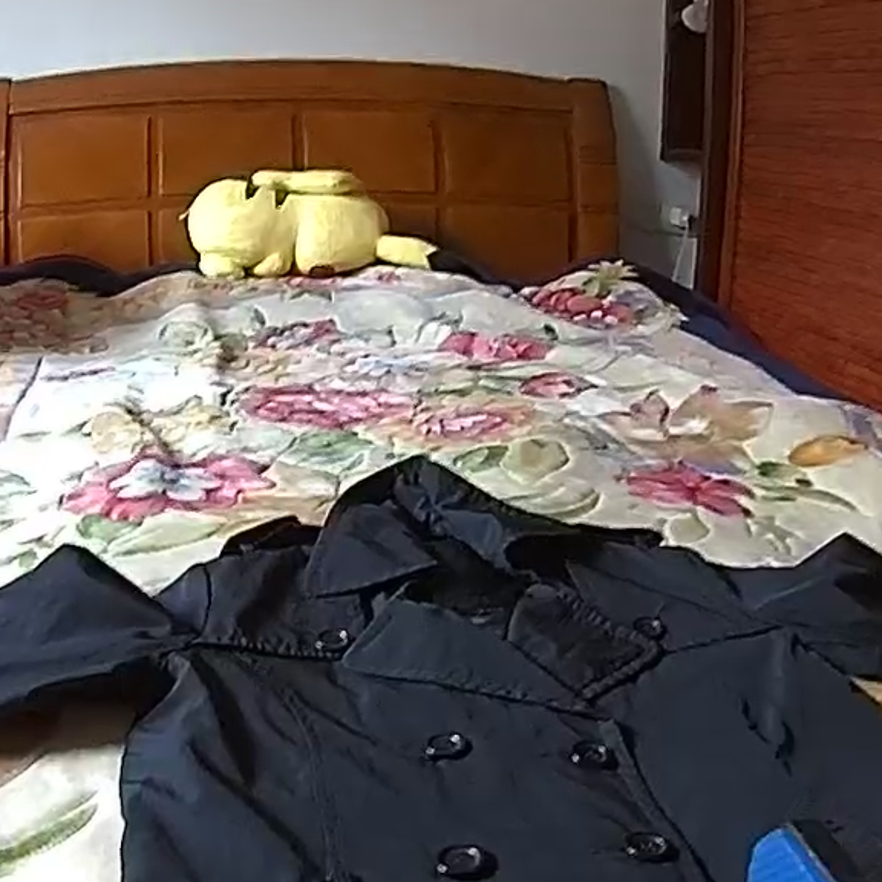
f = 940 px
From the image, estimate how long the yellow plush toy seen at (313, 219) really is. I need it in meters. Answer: 0.36 metres
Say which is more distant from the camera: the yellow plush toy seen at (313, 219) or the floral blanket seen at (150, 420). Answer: the yellow plush toy
